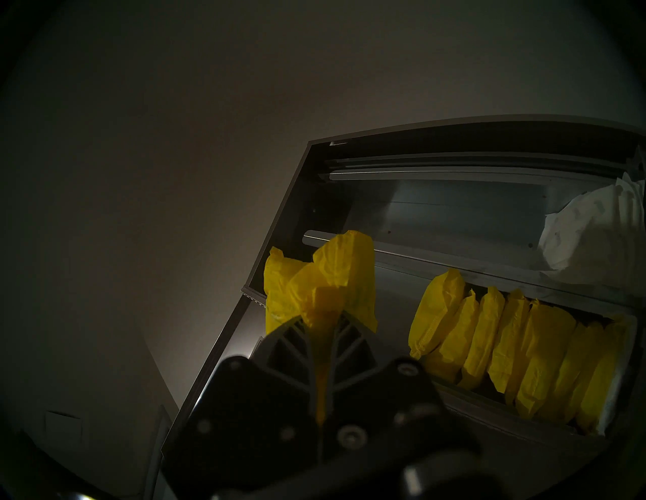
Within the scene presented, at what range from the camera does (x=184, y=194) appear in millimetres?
936

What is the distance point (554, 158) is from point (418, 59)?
0.368m

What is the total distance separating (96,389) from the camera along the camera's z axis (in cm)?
91.2

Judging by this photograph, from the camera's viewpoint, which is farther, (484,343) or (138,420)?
(138,420)

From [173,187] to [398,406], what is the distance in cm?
123.5

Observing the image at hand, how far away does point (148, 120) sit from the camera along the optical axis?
3.219ft

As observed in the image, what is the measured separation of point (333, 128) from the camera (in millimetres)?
511

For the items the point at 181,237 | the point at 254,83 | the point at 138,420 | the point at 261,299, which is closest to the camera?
the point at 261,299

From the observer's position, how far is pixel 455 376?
203 mm

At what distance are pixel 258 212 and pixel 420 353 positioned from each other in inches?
18.17

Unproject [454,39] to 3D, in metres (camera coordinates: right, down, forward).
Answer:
(0.241, -0.386, 0.366)

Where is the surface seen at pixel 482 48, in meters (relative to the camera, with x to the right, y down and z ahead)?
(0.281, -0.355, 0.343)

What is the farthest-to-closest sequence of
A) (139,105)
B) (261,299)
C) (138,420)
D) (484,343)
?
(138,420) > (139,105) > (261,299) > (484,343)

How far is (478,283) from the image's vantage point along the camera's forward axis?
21.6 centimetres

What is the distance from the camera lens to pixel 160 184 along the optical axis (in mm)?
1064

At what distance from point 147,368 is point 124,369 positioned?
126mm

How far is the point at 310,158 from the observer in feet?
1.398

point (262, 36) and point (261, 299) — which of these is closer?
point (261, 299)

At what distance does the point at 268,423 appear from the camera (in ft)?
0.191

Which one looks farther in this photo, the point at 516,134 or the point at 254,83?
the point at 254,83

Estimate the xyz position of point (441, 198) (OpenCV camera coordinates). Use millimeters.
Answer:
(172, -75, 342)

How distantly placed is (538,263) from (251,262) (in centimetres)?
47.1

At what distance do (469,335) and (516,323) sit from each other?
4.0 cm
